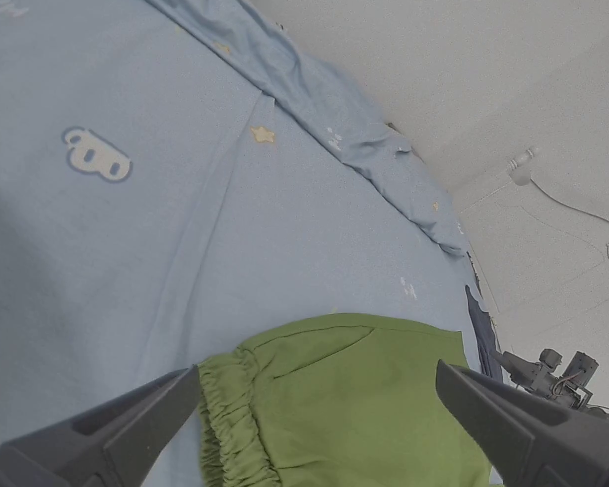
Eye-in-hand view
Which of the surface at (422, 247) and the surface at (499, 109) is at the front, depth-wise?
It looks like the surface at (422, 247) is nearer.
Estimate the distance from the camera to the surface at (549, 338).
Looks like 64.0 centimetres.
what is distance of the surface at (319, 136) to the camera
Close to 40.3 centimetres.
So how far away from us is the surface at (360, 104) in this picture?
About 54.5 centimetres.
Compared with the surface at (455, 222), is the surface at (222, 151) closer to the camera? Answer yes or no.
yes
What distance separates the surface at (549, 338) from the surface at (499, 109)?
The distance is about 139.8 centimetres.
